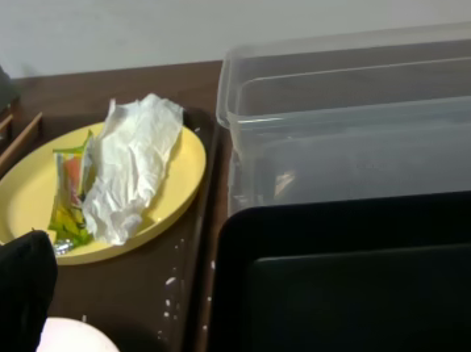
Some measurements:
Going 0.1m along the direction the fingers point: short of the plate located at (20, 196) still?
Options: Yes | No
Yes
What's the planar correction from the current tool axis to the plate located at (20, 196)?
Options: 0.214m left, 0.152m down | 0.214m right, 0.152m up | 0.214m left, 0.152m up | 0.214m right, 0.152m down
0.214m left, 0.152m down
